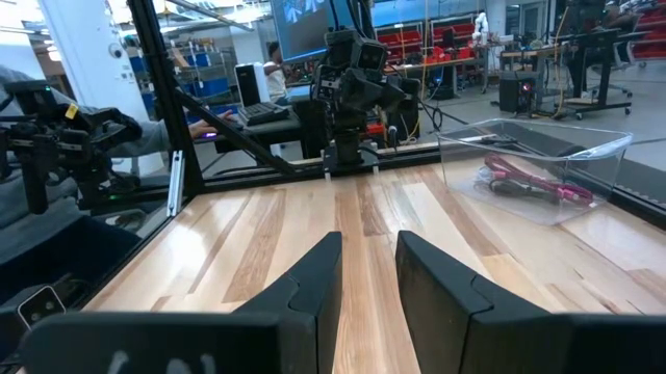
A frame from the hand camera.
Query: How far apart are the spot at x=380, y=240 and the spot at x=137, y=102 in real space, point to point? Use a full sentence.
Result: The distance separating the spot at x=380, y=240 and the spot at x=137, y=102 is roughly 4173mm.
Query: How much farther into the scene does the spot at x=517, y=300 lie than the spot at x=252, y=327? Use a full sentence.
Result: The difference in camera distance, the spot at x=517, y=300 minus the spot at x=252, y=327, is 27mm.
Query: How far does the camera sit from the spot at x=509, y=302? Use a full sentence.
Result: The spot at x=509, y=302 lies at roughly 61mm from the camera.
